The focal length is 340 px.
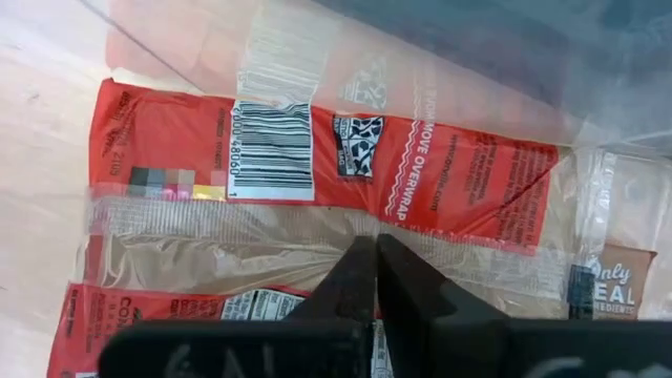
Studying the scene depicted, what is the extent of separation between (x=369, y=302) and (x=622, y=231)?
0.094 m

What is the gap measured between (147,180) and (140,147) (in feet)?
0.033

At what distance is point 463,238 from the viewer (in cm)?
10.4

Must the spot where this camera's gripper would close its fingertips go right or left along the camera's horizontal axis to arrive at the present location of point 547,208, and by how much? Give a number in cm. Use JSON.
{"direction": "right", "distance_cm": 5.5}

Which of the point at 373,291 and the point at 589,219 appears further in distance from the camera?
the point at 589,219

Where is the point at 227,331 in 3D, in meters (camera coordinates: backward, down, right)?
(-0.035, 0.014, -0.011)

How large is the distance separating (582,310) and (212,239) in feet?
0.378

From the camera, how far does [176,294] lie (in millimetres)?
99

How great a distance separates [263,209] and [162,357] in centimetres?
6.7

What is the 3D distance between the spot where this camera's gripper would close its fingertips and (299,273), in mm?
24

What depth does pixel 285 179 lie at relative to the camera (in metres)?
0.101

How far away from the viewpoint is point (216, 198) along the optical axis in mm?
100

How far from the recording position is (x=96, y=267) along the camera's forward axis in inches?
3.84

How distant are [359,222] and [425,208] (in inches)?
0.81

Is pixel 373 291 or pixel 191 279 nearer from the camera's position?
pixel 373 291

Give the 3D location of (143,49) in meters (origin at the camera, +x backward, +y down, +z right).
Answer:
(-0.101, -0.043, -0.058)

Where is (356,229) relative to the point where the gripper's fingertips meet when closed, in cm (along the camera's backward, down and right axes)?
(0.6, -0.7, -0.5)

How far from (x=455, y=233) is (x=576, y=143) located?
0.049m

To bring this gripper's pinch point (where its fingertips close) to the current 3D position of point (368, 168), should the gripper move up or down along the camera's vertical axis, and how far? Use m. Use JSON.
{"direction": "up", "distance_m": 0.026}

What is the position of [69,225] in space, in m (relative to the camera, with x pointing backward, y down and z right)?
(-0.103, 0.010, -0.082)

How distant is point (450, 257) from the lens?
0.104 m

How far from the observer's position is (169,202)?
100 mm

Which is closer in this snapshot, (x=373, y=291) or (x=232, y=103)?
(x=373, y=291)

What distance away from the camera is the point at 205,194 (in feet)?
0.329

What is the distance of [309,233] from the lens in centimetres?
10.3
